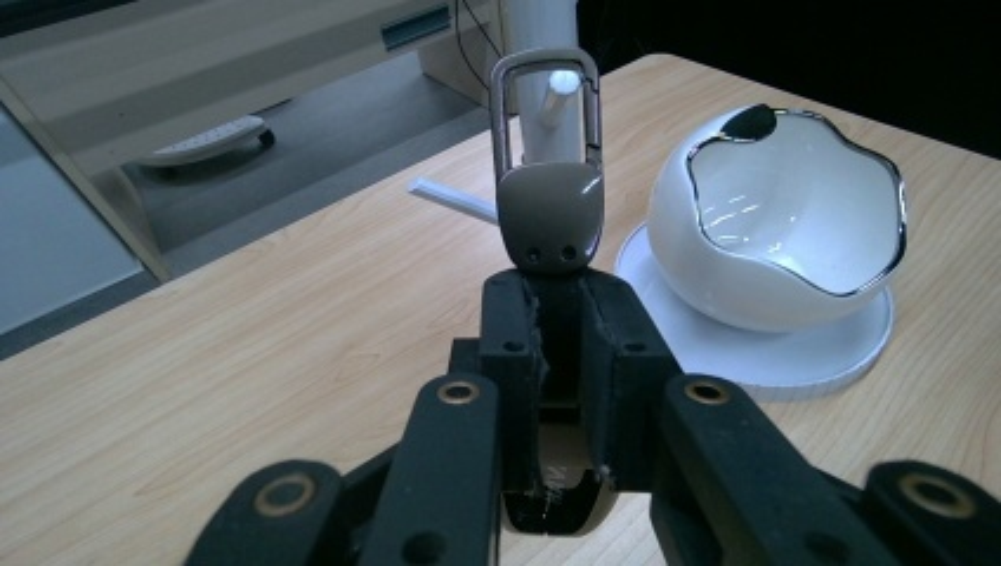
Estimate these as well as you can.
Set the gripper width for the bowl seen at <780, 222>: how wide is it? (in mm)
122 mm
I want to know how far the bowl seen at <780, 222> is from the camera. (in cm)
33.2 cm
